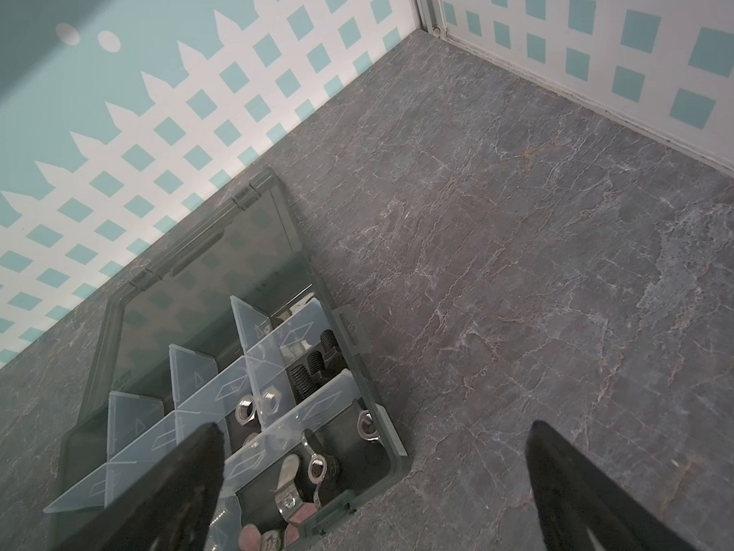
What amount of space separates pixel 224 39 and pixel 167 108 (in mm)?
121

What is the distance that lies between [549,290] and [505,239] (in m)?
0.06

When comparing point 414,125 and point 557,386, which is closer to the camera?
point 557,386

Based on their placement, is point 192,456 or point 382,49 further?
point 382,49

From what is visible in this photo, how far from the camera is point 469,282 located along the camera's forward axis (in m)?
0.27

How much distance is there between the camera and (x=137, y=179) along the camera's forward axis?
0.49m

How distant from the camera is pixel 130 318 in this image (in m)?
0.46

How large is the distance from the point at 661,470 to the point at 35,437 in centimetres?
65.5

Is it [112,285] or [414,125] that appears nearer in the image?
[414,125]

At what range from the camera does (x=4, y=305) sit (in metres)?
0.53

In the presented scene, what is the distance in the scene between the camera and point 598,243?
242 millimetres

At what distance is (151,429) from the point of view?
0.27m

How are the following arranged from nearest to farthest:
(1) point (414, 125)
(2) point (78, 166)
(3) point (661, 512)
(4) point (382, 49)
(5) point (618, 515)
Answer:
1. (5) point (618, 515)
2. (3) point (661, 512)
3. (1) point (414, 125)
4. (2) point (78, 166)
5. (4) point (382, 49)

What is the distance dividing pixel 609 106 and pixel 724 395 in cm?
28.6

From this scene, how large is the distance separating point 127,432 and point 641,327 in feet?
1.41

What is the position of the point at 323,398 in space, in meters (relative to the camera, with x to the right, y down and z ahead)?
(-0.030, 0.081, 0.231)

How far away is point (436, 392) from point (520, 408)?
0.06 m

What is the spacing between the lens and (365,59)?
515 mm

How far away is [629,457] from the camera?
0.19 meters

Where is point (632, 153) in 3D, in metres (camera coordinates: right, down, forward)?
(0.225, -0.096, 0.260)

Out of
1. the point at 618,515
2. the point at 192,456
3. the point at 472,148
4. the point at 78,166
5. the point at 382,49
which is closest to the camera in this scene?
the point at 618,515

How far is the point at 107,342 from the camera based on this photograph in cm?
42.9

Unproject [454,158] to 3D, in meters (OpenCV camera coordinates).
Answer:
(0.095, -0.119, 0.339)
